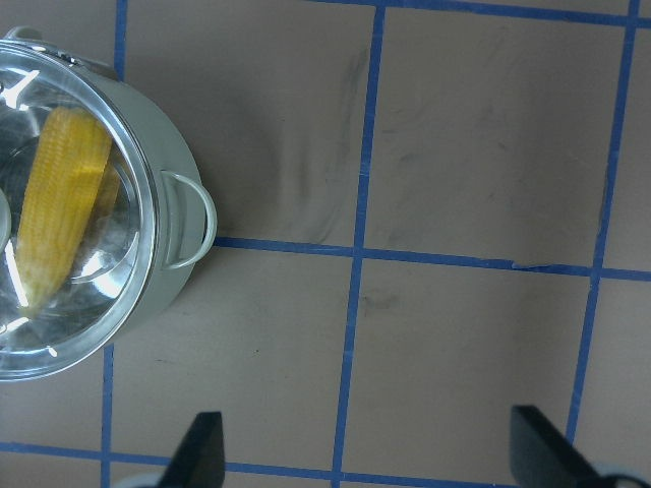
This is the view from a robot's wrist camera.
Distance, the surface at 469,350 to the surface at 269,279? ~21 cm.
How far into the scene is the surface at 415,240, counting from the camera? ~46 cm.
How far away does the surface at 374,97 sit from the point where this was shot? ~45 cm.
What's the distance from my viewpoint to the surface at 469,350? ~48 cm.
